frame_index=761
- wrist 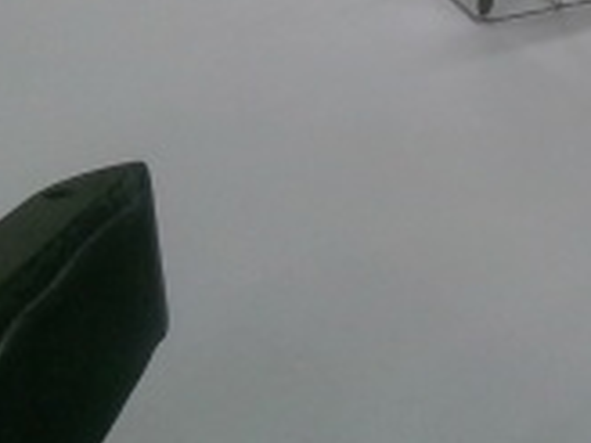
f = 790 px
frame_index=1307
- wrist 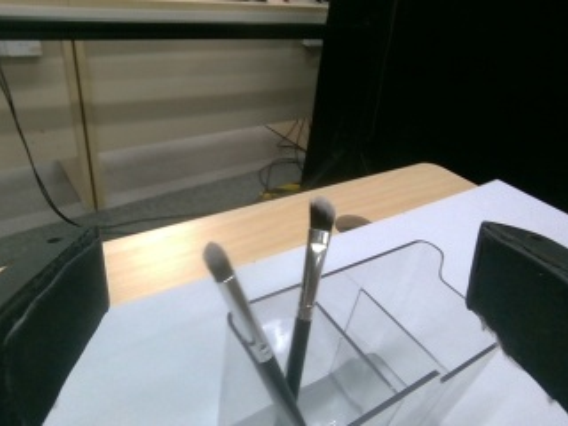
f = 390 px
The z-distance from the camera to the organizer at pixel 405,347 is 192 millimeters.
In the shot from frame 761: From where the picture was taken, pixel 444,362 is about 207 millimeters away.
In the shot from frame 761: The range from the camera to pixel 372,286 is 228 millimeters.
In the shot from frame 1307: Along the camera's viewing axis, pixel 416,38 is 1209 millimeters out.
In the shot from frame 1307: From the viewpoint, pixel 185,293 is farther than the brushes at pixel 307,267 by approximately 119 millimeters.
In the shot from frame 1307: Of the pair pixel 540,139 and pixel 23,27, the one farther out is pixel 540,139.
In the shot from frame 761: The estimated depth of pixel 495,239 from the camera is 238 millimeters.
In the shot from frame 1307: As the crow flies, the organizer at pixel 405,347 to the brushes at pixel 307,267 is 67 millimeters.
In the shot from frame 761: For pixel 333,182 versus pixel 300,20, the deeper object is pixel 300,20.
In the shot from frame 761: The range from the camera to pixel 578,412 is 193 millimeters.
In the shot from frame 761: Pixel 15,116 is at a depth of 298 millimeters.
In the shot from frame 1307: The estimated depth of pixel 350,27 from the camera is 1197 millimeters.
